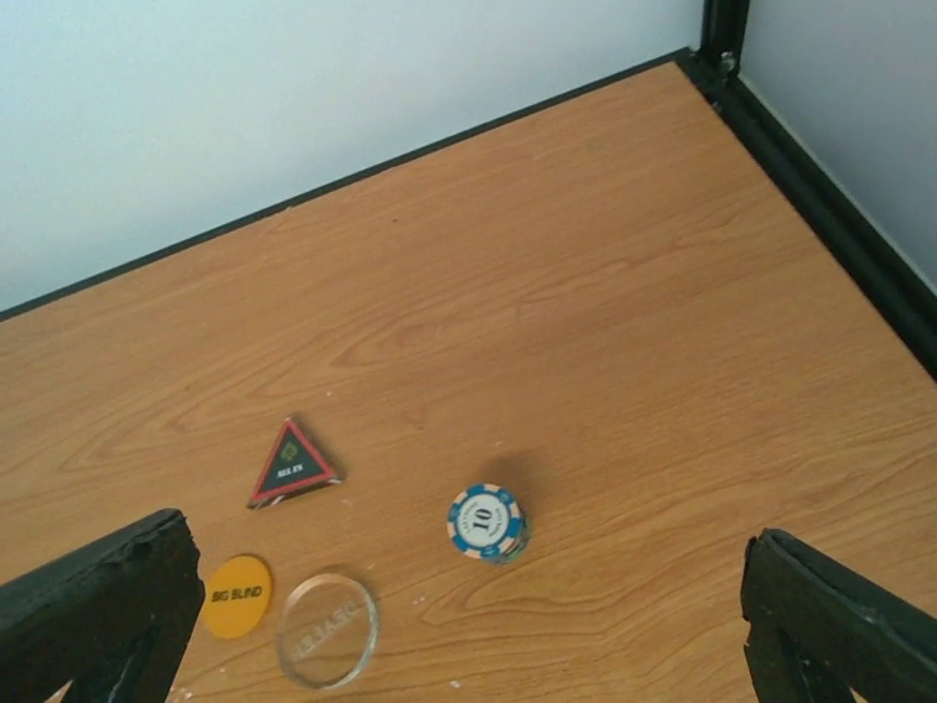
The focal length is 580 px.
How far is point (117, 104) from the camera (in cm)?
46.2
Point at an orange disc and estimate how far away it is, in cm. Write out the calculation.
Position in the image: (239, 589)
Edges: (207, 627), (267, 567)
Size in pixels = sqrt((267 - 207)**2 + (627 - 567)**2) = 85 px
Real size ~ 5.1 cm
Distance from the camera = focal length * real size / size in pixels = 580 * 5.1 / 85 = 34.8 cm
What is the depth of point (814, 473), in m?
0.314
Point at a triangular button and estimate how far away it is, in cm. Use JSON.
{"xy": [297, 469], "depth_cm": 38.7}
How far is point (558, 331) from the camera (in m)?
0.401
